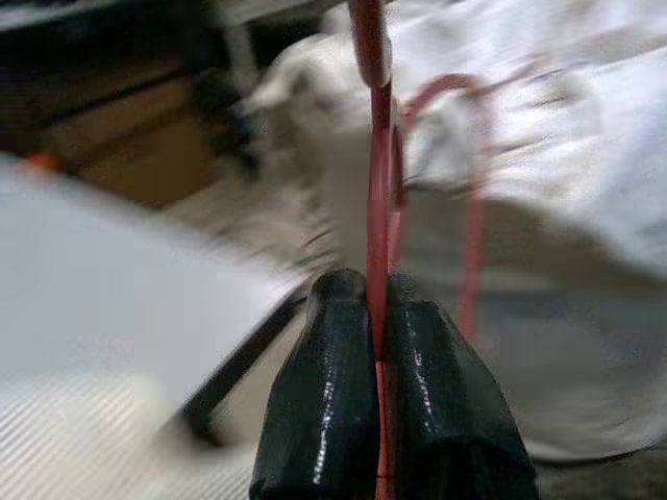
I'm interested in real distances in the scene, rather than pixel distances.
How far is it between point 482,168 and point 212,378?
0.169 meters

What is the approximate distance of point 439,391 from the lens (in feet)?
0.198

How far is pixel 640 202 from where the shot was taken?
0.202 metres

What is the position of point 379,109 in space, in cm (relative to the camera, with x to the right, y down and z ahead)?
(0.7, -2.6, 7.9)

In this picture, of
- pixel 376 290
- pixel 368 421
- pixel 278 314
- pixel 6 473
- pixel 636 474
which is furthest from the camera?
pixel 636 474

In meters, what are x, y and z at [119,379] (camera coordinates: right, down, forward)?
(-0.083, 0.049, 0.157)

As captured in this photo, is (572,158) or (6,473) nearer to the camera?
(6,473)

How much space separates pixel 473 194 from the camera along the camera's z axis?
23.7 cm

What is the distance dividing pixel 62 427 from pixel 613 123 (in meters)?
0.277

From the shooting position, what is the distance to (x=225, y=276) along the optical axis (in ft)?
0.654

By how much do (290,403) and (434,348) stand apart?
24mm

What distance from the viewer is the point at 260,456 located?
0.060 meters

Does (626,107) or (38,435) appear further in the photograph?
(626,107)

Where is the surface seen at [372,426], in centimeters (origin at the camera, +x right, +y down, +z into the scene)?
(0.5, 2.6, 6.1)

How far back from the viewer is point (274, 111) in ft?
1.283

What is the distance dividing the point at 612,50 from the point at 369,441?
34.3 cm

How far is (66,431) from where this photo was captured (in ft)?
0.463

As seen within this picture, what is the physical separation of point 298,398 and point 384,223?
0.118 feet

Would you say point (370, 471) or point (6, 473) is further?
point (6, 473)

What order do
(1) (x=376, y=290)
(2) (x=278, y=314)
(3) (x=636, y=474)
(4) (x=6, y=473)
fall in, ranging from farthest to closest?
(3) (x=636, y=474) → (2) (x=278, y=314) → (4) (x=6, y=473) → (1) (x=376, y=290)

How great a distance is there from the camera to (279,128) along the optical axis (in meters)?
0.409

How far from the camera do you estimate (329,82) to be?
28.6 centimetres

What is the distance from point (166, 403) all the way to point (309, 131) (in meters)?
0.241
